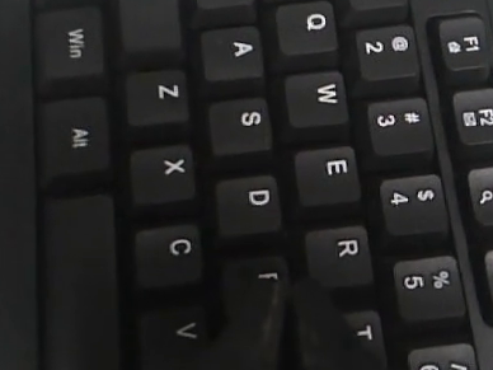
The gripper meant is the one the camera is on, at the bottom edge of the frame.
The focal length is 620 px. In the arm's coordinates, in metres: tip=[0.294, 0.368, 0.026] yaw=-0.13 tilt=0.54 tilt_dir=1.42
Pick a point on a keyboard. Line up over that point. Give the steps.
Keyboard: pixel (12, 284)
Going straight down, the gripper lands at: (284, 350)
Offset right in the picture: about -0.062 m
Offset up in the picture: about 0.014 m
Picture right, in the arm's axes = (cos(yaw), sin(yaw)) = (cos(-0.13), sin(-0.13)) = (0.992, -0.130)
Picture up, in the arm's axes = (-sin(yaw), cos(yaw)) = (0.130, 0.992)
Move = offset right * picture right + offset up * picture up = -0.062 * (0.992, -0.130) + 0.014 * (0.130, 0.992) = (-0.060, 0.022) m
Goal = tip + move = (0.294, 0.368) + (-0.060, 0.022) = (0.234, 0.390) m
Length of the move = sqrt((-0.060)^2 + 0.022^2) = 0.064 m
Lined up to begin with (within 0.02 m)? 0.064 >= 0.02, so no
